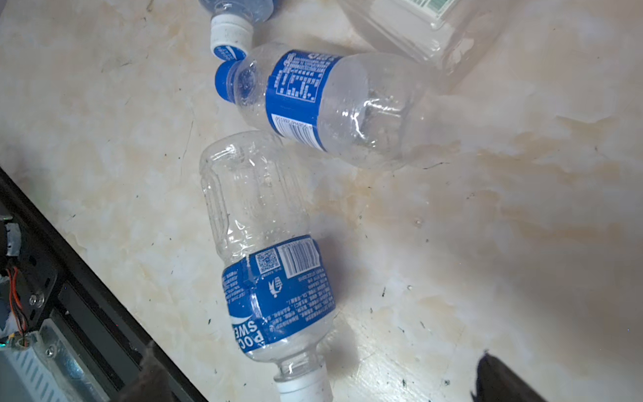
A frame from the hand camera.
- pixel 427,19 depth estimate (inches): 6.5
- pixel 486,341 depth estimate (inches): 7.7
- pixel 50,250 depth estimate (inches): 13.6
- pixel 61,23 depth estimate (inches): 15.6
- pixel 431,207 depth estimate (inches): 8.4
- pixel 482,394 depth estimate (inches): 3.7
